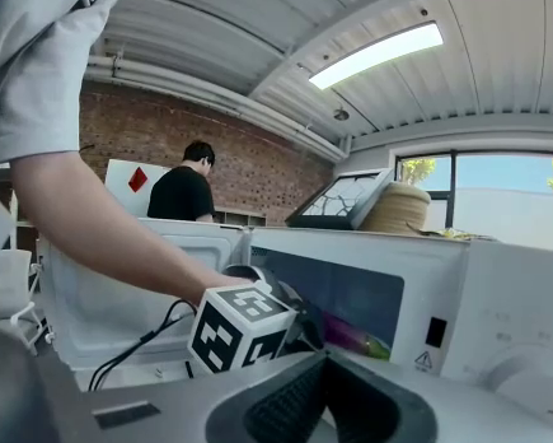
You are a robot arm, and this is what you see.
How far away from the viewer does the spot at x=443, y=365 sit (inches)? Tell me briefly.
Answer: In camera coordinates, the spot at x=443, y=365 has a depth of 2.4in.
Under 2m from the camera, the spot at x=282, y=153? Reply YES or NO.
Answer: NO
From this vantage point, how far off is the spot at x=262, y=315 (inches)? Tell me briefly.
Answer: Measured from the camera, the spot at x=262, y=315 is 6.1in away.
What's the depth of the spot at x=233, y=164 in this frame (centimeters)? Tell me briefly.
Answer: In camera coordinates, the spot at x=233, y=164 has a depth of 246.9cm.
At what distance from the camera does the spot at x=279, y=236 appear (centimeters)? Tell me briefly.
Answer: The range from the camera to the spot at x=279, y=236 is 26.9cm.
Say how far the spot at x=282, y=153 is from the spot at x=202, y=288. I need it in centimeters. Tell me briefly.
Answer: The estimated distance from the spot at x=202, y=288 to the spot at x=282, y=153 is 281.4cm.
